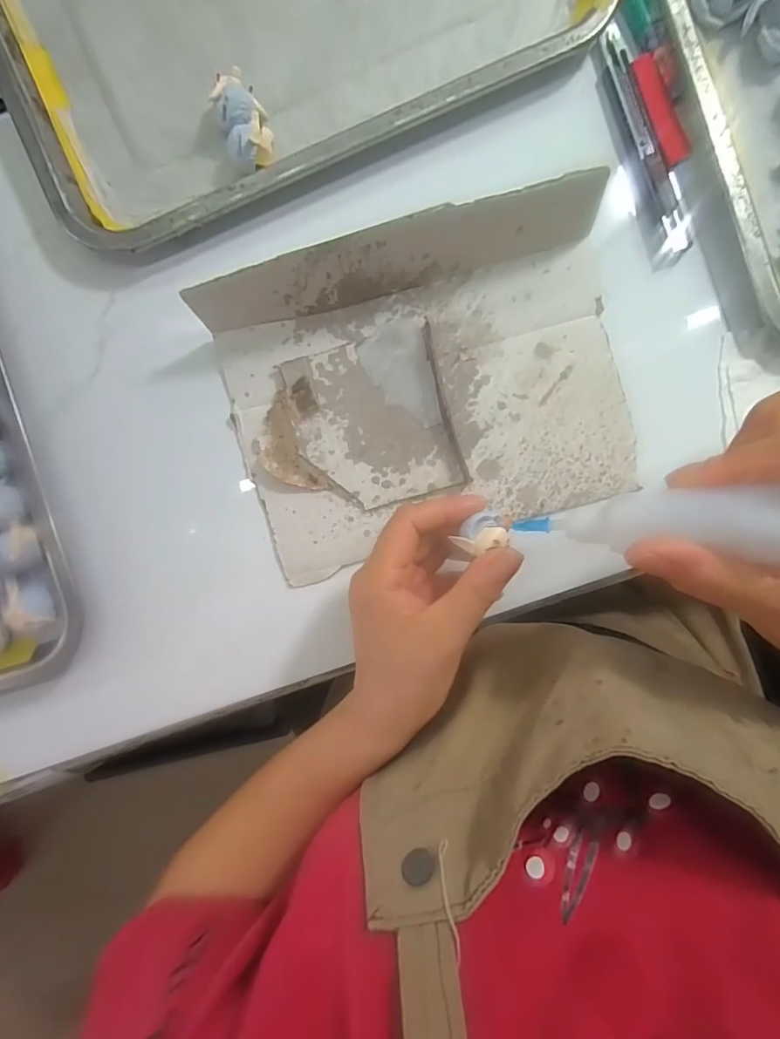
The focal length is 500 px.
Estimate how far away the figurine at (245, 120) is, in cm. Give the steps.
Edges: (226, 73), (259, 169)
Physical size ≈ 6.1 cm
Size in the image = √((259 - 226)² + (169 - 73)²) = 102 px
Depth = focal length · physical size / size in the image = 500 · 6.1 / 102 = 29.9 cm
